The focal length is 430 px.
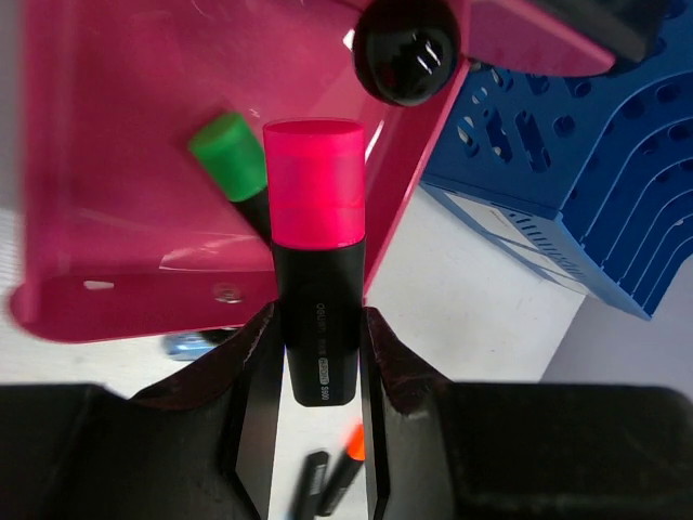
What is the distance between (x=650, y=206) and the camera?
34.9 centimetres

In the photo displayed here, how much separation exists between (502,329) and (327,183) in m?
0.495

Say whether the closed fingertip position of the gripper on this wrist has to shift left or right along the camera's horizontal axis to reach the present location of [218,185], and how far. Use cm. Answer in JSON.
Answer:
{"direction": "left", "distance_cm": 5.2}

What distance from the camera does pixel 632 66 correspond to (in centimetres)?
14.0

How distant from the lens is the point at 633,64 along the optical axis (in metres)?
0.140

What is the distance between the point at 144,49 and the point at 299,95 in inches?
2.64

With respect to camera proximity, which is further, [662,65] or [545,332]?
[545,332]

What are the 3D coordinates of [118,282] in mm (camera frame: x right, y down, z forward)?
(-103, 8, 198)

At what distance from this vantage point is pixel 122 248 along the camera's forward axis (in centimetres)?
19.9

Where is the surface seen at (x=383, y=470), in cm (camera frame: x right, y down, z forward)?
(0.8, 3.6, 7.3)

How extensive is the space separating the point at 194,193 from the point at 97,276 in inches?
2.32

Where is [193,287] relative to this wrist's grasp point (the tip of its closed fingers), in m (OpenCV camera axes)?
(-0.067, -0.005, 0.063)

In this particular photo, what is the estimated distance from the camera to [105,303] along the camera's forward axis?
0.610 feet

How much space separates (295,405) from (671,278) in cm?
42.2

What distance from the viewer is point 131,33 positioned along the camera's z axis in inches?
6.26

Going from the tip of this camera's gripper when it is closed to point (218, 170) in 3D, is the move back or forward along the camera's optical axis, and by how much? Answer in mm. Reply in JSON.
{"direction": "forward", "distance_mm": 35}

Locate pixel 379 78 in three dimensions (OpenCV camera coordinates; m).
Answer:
(0.011, -0.051, 0.117)

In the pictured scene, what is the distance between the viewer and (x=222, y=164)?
18.2cm

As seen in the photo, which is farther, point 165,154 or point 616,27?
point 165,154

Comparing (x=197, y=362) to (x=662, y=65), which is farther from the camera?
(x=662, y=65)

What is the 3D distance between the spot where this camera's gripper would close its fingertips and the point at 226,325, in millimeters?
71

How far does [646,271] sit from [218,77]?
17.21 inches

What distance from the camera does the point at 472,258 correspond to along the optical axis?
1.459 ft

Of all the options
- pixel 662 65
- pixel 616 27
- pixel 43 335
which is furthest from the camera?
pixel 662 65

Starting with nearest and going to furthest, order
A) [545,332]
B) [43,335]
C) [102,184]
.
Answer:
[43,335], [102,184], [545,332]

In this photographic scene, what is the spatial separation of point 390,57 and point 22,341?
0.237 meters

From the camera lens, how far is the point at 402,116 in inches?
8.81
